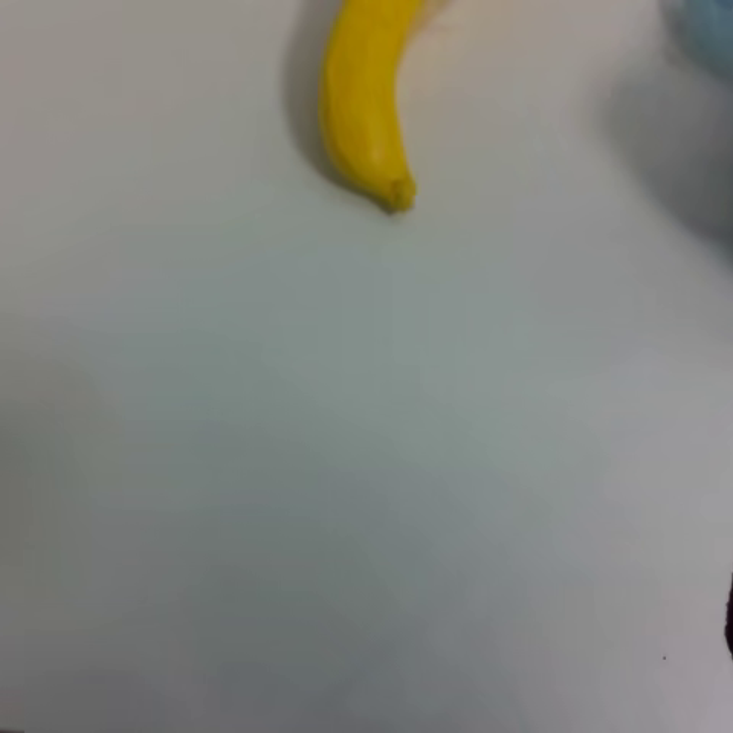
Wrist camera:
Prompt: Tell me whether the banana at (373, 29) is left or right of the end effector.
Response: right

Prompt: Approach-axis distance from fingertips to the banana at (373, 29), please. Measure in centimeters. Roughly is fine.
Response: about 29 cm

